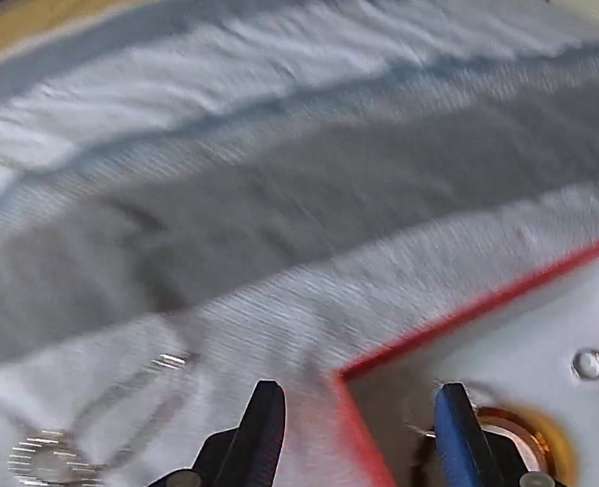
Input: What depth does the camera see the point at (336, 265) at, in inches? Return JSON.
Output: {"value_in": 12.2}
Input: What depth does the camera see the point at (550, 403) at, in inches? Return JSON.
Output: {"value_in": 8.6}
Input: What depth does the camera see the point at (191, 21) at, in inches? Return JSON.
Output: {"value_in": 30.3}
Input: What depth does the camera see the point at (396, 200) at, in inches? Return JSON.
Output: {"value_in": 13.7}
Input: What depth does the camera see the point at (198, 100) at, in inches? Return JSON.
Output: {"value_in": 20.4}
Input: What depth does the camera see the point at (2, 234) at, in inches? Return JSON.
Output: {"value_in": 15.7}
